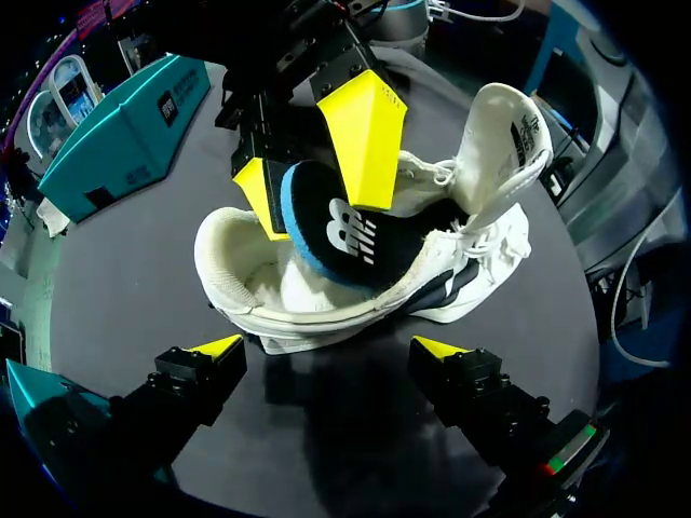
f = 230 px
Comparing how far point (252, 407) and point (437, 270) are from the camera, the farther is point (252, 407).
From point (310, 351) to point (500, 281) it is 0.170 m.
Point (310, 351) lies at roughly 0.176 m from the camera.
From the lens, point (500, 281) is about 0.156 m away.
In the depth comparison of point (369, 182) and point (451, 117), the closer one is point (369, 182).
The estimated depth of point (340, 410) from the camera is 0.156 m.
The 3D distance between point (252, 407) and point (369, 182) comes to 0.191 m.
